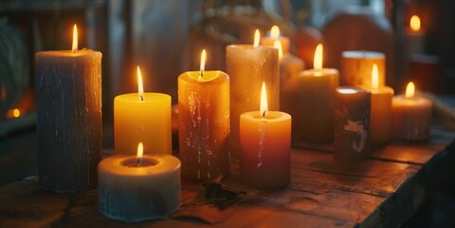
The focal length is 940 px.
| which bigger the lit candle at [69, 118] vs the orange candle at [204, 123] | The lit candle. |
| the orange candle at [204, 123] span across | 0.056 meters. |
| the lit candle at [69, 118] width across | 0.069 meters. |
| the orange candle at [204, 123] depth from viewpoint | 1.067 meters. |
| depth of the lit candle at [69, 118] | 1.031 meters. |
